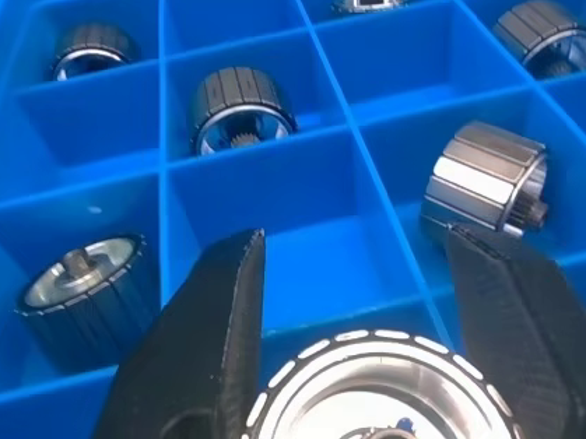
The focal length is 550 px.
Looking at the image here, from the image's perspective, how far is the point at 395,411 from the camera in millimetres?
78

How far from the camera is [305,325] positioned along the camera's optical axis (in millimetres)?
107

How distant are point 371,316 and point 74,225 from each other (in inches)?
3.55

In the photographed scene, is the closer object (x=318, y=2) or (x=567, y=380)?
(x=567, y=380)

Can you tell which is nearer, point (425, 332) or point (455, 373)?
point (455, 373)

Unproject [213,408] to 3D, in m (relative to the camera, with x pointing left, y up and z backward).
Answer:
(0.009, -0.022, -0.063)

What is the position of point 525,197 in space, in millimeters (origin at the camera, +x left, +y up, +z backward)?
(-58, 5, -137)

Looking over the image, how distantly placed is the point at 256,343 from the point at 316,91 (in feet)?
0.394

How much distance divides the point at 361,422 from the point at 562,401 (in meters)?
0.027

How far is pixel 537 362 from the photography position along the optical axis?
0.071m

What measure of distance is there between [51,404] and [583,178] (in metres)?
0.132

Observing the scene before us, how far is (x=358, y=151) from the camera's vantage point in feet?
0.470

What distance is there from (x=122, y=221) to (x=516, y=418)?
11.3 cm

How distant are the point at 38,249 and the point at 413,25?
0.140 m

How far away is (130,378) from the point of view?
0.068m

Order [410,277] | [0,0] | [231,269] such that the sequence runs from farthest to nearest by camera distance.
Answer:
1. [0,0]
2. [410,277]
3. [231,269]

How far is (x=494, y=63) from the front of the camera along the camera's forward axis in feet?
0.545

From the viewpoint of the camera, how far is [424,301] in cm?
10.3

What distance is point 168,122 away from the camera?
0.541ft

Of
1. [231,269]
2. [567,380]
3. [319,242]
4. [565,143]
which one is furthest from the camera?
[319,242]

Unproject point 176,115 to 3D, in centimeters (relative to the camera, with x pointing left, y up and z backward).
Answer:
(3.8, 3.4, -17.5)

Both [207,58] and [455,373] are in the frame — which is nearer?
[455,373]

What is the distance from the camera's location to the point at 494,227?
0.131 metres
